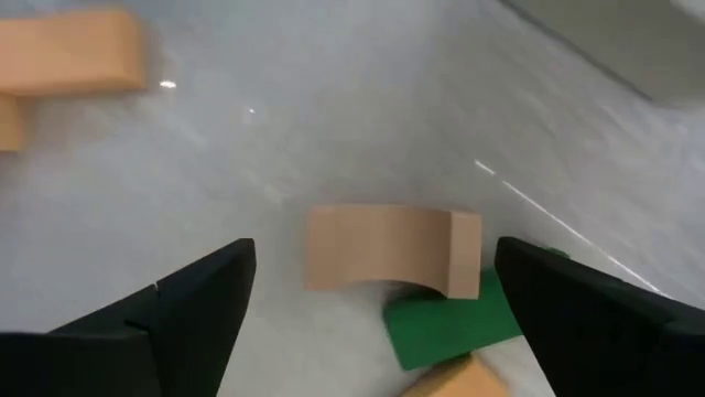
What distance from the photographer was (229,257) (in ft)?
0.30

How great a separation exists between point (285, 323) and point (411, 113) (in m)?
0.10

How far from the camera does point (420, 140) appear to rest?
0.479 ft

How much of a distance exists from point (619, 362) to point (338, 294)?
0.10 meters

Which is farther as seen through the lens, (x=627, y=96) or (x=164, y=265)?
(x=164, y=265)

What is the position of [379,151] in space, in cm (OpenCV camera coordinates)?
(1.2, -1.8, 14.8)

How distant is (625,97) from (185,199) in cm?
18.4

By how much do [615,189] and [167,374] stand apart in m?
0.16

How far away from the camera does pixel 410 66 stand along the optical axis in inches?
5.70

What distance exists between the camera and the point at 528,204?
5.58 inches

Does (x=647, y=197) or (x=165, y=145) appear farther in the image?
(x=165, y=145)

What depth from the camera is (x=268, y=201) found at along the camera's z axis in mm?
154

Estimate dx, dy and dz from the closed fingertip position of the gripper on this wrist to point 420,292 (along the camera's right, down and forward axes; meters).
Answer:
(0.019, 0.022, 0.040)

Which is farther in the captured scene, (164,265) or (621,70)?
(164,265)

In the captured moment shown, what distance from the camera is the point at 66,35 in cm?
14.4

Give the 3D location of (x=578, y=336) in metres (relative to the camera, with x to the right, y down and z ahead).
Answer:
(0.049, 0.030, 0.076)

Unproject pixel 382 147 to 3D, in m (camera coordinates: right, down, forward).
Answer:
(0.014, -0.020, 0.148)

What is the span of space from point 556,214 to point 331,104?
101mm

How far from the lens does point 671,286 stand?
13.6 cm

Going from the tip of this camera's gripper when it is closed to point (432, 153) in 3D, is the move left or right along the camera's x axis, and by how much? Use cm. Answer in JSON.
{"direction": "right", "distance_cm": 2.3}

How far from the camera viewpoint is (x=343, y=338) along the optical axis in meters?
0.15

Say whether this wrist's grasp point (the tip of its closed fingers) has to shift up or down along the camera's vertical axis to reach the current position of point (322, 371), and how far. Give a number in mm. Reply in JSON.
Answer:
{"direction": "down", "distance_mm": 58}

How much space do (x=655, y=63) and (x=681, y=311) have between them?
8.9 cm

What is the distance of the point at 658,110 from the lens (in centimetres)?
13.4

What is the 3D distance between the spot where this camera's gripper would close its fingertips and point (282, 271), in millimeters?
62
